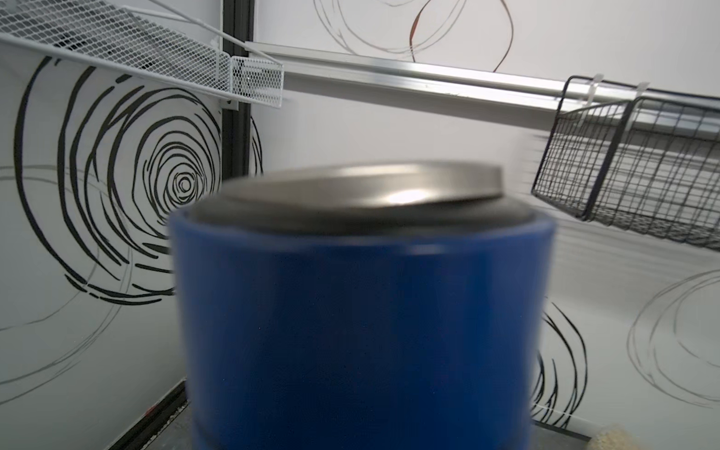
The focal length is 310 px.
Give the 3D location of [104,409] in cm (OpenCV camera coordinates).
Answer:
(-29.6, 20.1, 34.1)

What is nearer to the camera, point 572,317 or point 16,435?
point 16,435

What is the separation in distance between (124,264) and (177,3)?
28.3 cm

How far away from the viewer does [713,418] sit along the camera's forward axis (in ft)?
1.381

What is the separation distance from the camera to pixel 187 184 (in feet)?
1.377

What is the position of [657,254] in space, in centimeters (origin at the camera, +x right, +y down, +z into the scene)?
(38.9, 3.7, 40.4)

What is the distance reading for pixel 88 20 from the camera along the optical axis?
235 millimetres

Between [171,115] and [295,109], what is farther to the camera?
[295,109]

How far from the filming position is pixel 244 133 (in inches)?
18.83

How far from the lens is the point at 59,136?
0.884 ft

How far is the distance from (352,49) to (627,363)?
57.0cm

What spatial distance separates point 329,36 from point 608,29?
332mm

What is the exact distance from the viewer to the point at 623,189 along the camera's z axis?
0.379 meters

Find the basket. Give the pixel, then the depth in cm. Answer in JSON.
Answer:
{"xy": [683, 182], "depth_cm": 36.3}

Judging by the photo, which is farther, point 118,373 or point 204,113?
point 204,113

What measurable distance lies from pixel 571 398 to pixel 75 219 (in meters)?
0.671

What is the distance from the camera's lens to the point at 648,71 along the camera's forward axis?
14.36 inches

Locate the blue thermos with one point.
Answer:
(363, 348)

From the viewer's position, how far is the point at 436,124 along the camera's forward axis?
0.426 metres
